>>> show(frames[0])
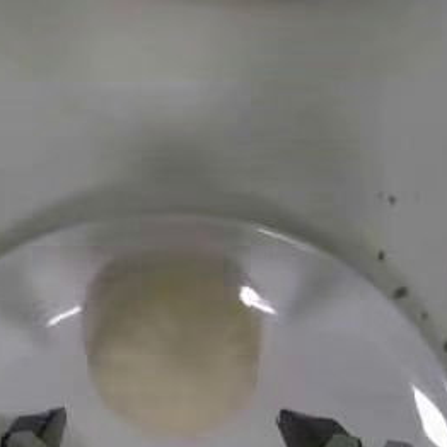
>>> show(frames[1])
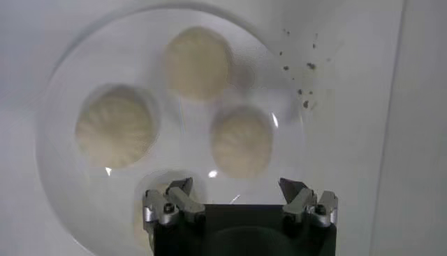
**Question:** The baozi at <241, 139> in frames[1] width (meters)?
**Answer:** 0.087

